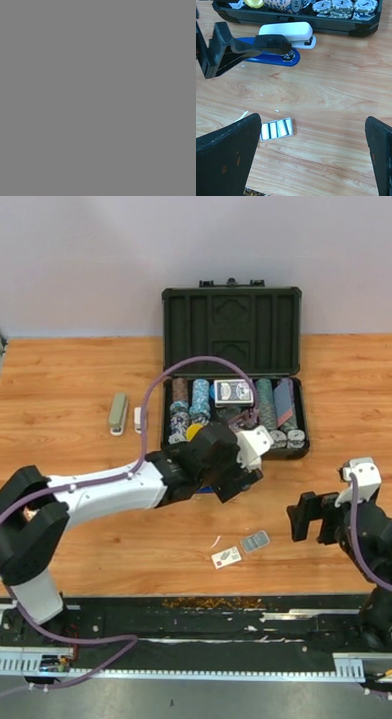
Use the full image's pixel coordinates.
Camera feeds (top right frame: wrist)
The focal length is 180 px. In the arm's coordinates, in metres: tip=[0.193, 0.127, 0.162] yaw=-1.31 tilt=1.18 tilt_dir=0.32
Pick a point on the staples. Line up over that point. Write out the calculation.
Staples: pixel (276, 129)
Spot straight below the gripper: (329, 133)
Error right in the image ≈ -0.090 m
Error up in the image ≈ 0.007 m
Image right, in the arm's axes = (cos(yaw), sin(yaw)) = (cos(-1.31), sin(-1.31)) = (0.258, -0.966)
Image up, in the arm's axes = (-sin(yaw), cos(yaw)) = (0.966, 0.258)
Move = error right * image right + error up * image up = -0.090 * (0.258, -0.966) + 0.007 * (0.966, 0.258) = (-0.016, 0.089) m
New position = tip + move = (0.193, 0.127) + (-0.016, 0.089) = (0.177, 0.216) m
Distance to move = sqrt((-0.016)^2 + 0.089^2) = 0.090 m
Lined up to begin with (within 0.02 m)? 0.090 >= 0.02, so no
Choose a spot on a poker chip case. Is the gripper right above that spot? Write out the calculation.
Poker chip case: pixel (344, 27)
Spot straight below the gripper: (329, 133)
Error right in the image ≈ 0.033 m
Error up in the image ≈ 0.181 m
Image right, in the arm's axes = (cos(yaw), sin(yaw)) = (cos(-1.31), sin(-1.31)) = (0.258, -0.966)
Image up, in the arm's axes = (-sin(yaw), cos(yaw)) = (0.966, 0.258)
Move = error right * image right + error up * image up = 0.033 * (0.258, -0.966) + 0.181 * (0.966, 0.258) = (0.183, 0.015) m
New position = tip + move = (0.193, 0.127) + (0.183, 0.015) = (0.376, 0.142) m
Distance to move = sqrt(0.183^2 + 0.015^2) = 0.184 m
Lined up (within 0.02 m)? 0.184 >= 0.02, so no
